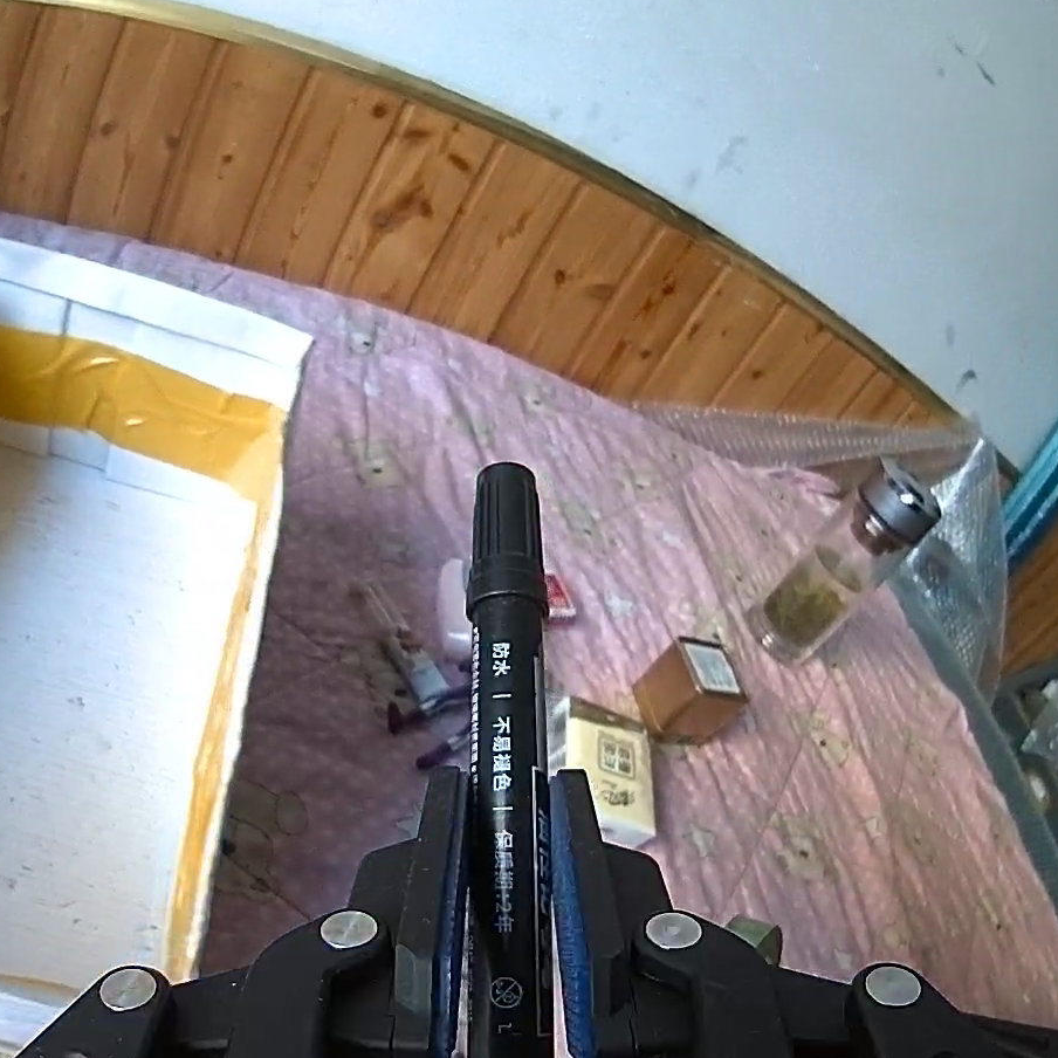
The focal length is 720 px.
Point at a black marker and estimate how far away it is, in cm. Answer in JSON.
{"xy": [507, 600], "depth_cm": 13.3}
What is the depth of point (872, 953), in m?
0.386
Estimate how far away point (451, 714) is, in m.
0.371
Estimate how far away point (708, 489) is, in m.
0.753
